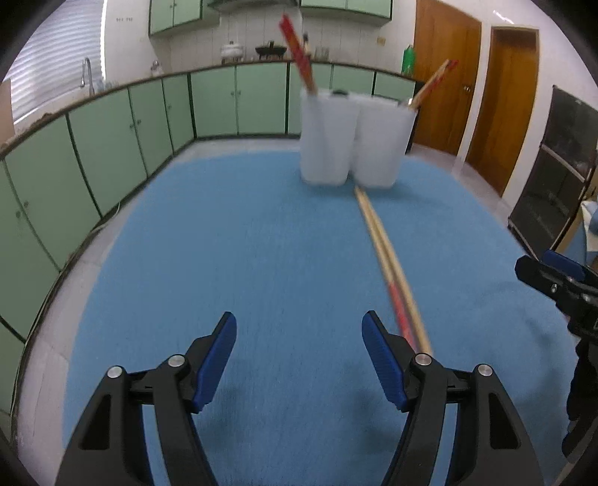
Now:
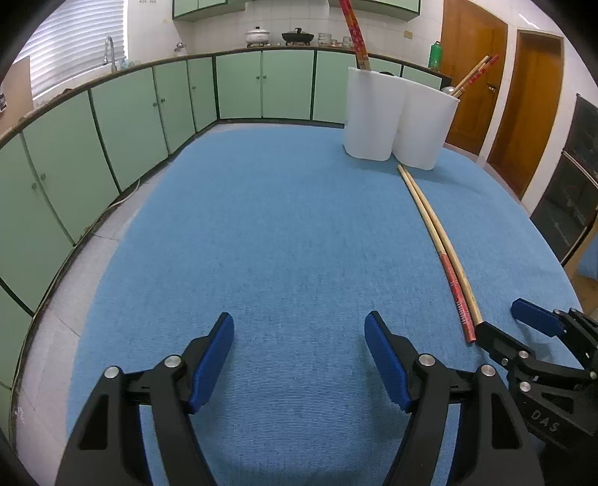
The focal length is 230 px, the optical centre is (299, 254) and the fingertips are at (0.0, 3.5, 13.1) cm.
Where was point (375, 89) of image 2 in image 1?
[325, 114]
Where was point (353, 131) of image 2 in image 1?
[307, 157]
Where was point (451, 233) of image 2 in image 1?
[405, 258]
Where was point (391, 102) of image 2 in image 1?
[343, 125]
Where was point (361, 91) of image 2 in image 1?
[312, 116]
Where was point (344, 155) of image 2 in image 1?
[301, 180]
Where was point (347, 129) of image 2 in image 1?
[302, 154]
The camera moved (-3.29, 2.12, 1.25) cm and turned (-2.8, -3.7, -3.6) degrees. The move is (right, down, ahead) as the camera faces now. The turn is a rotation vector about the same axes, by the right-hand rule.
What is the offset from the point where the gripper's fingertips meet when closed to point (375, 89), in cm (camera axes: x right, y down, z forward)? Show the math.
In image 1: (325, 114)
Lens distortion: too large to triangulate
Depth ≈ 20.3 cm
Right of the camera ≈ 8.8 cm
Down from the camera ≈ -18.9 cm
From the fingertips = (right, down, depth) − fingertips = (8.8, -18.9, 20.3) − (0.0, 3.5, 13.1) = (8.8, -22.4, 7.2) cm
Is that point where the fingertips would close? no
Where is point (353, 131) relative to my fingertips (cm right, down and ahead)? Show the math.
In image 1: (307, 157)
Lens distortion: too large to triangulate
Depth ≈ 25.7 cm
Right of the camera ≈ 6.9 cm
Down from the camera ≈ -15.6 cm
From the fingertips = (right, down, depth) − fingertips = (6.9, -15.6, 25.7) − (0.0, 3.5, 13.1) = (6.9, -19.1, 12.6) cm
Is that point where the fingertips would close? no
